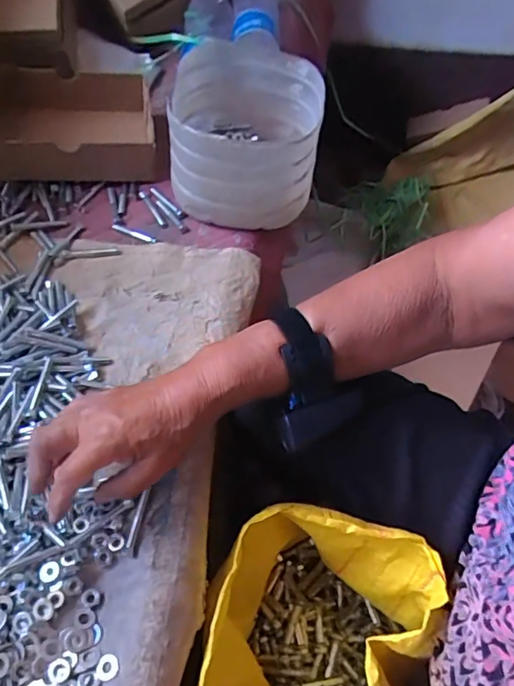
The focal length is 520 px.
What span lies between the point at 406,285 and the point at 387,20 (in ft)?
2.836

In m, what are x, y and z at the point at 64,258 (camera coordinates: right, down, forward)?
(-0.214, -0.091, 0.588)

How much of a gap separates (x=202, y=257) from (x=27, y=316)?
7.62 inches

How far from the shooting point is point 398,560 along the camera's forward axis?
45.5 centimetres

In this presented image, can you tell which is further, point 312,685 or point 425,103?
point 425,103

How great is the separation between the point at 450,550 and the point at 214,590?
205 millimetres

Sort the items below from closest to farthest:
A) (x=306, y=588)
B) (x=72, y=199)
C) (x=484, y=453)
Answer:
1. (x=484, y=453)
2. (x=306, y=588)
3. (x=72, y=199)

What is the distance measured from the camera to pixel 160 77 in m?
0.760

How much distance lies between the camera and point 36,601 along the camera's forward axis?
374mm

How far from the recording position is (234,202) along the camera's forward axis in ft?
1.842

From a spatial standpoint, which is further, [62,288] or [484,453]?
[62,288]

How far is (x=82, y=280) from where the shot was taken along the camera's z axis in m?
0.575

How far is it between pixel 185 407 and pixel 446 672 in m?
0.291

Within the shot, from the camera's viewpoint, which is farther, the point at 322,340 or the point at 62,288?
the point at 62,288

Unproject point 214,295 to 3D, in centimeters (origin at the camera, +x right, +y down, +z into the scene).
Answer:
(-4.5, -4.7, 54.8)

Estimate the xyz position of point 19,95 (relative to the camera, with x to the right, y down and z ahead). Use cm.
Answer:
(-29.2, -30.0, 67.0)

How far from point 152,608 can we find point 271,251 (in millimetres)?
403

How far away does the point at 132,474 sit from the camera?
0.365 meters

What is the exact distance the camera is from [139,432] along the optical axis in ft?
1.156

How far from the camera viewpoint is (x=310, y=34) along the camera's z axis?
96.1 centimetres

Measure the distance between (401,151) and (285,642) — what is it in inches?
38.72

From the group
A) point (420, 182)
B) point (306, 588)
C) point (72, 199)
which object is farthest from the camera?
point (420, 182)

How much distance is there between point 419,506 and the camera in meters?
0.437
